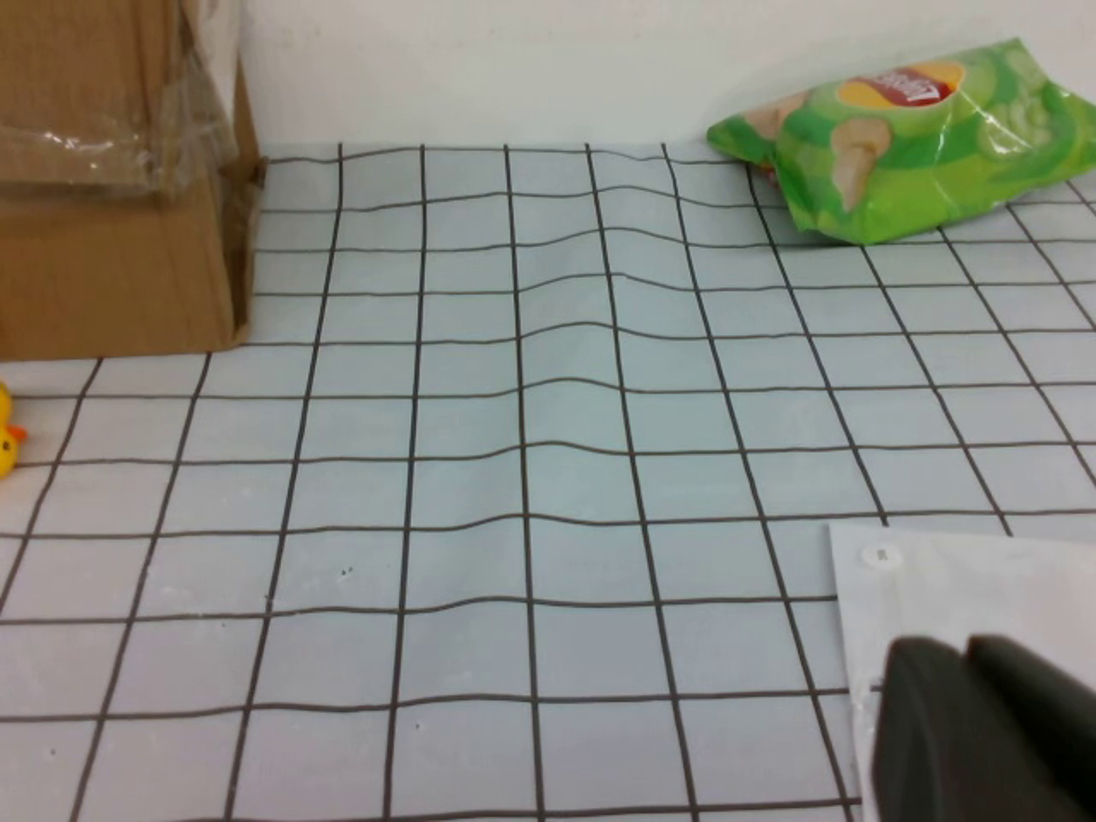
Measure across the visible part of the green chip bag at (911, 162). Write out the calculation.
Physical size ≈ 9.0 cm
Edge pixels: (888, 73), (929, 228)
Apparent size = √((929 − 888)² + (228 − 73)²) = 160 px
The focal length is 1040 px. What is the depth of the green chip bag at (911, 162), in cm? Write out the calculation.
Distance = focal length × physical size / apparent size = 1040 × 9.0 / 160 = 58.5 cm
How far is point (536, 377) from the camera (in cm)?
50.8
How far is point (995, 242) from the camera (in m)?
0.612
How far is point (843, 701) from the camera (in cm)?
38.7
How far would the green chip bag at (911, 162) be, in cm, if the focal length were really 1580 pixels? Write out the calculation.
Distance = focal length × physical size / apparent size = 1580 × 9.0 / 160 = 88.9 cm
